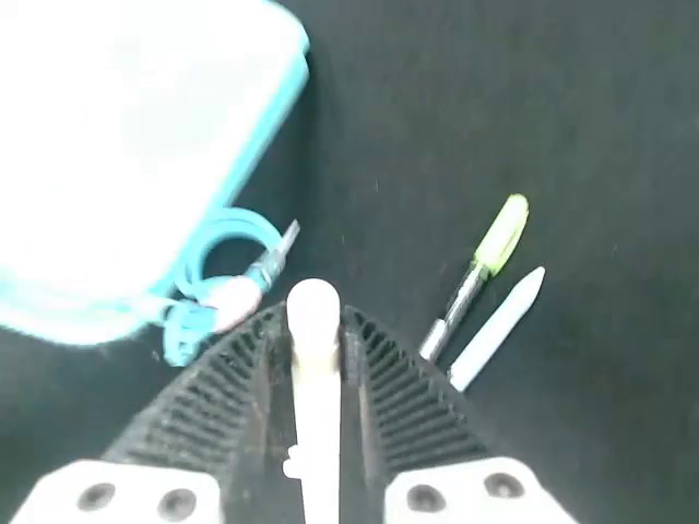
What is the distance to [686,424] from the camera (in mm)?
274

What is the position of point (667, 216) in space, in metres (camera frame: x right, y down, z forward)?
(0.190, -0.024, 0.290)

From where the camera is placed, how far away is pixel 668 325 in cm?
28.2

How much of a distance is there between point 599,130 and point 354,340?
25.0 cm

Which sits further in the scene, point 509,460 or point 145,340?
point 145,340

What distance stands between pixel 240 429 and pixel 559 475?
0.792 ft

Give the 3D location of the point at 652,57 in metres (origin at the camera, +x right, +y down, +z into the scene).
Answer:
(0.189, -0.123, 0.302)

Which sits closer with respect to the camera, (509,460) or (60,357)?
(509,460)

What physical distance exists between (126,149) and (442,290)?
196mm

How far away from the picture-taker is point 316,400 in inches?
5.23

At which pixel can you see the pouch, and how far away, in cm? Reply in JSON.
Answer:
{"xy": [130, 153], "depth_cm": 27.9}

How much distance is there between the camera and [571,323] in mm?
280

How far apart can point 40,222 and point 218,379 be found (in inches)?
8.88

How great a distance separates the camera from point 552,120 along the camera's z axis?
0.30 m

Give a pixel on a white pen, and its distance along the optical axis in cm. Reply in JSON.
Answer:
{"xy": [497, 326], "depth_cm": 27.8}

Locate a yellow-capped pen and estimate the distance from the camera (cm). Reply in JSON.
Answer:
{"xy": [481, 274], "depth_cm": 28.0}

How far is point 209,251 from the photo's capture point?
0.28 metres

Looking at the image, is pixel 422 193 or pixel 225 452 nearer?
pixel 225 452

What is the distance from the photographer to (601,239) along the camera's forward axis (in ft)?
0.94

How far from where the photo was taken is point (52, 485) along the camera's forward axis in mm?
74
